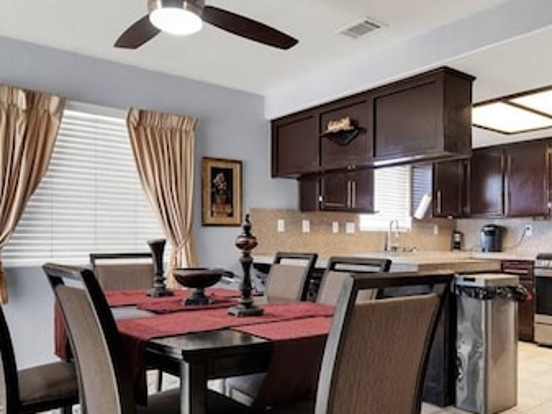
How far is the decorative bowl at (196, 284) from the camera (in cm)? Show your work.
Endpoints: (173, 274), (224, 274)
True size ≈ 22.5 cm
Size in the image = 224 - 173 = 51 px
Focal length ≈ 490 px
Depth = focal length · true size / size in the image = 490 · 22.5 / 51 = 216.2 cm
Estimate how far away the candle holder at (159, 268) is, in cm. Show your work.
Endpoints: (154, 238), (161, 297)
True size ≈ 32.8 cm
Size in the image = √((161 - 154)² + (297 - 238)²) = 59 px
Depth = focal length · true size / size in the image = 490 · 32.8 / 59 = 272.4 cm
